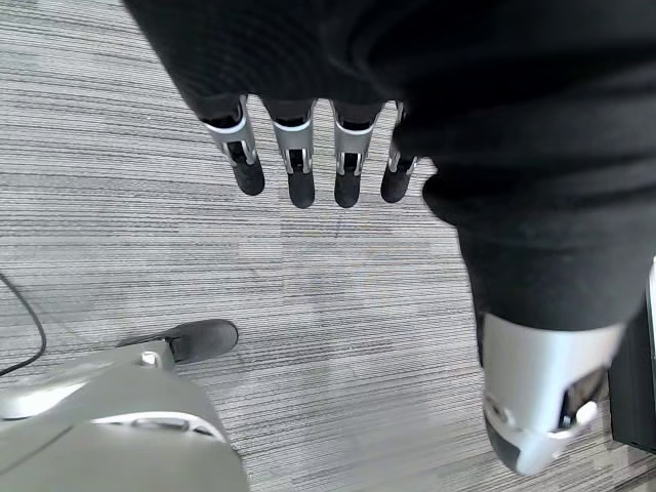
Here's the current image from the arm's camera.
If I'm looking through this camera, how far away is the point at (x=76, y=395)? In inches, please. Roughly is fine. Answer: 7in
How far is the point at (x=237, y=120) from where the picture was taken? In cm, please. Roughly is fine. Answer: 12cm
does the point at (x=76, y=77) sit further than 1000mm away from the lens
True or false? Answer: false
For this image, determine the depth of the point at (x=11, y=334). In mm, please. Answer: 525mm
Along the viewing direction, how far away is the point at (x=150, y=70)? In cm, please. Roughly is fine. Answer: 61cm
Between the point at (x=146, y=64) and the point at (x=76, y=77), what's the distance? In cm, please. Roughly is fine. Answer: 12cm
